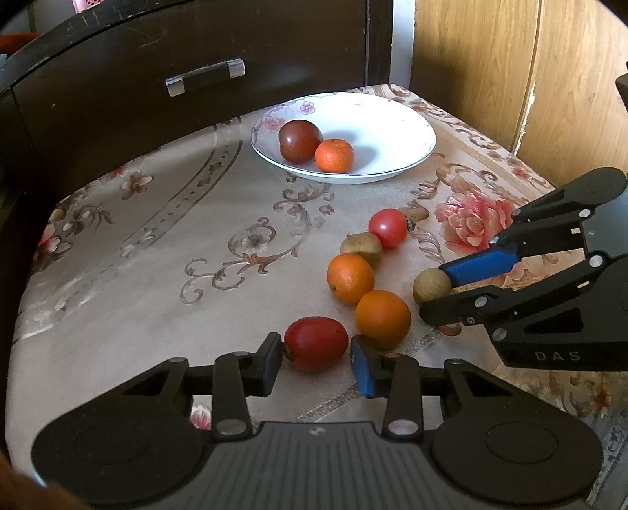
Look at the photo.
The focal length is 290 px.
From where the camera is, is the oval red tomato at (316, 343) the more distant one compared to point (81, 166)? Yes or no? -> No
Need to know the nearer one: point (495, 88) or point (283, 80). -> Point (283, 80)
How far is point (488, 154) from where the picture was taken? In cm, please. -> 28.8cm
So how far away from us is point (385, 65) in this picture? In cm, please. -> 35.4cm
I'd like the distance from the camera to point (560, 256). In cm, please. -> 19.7cm
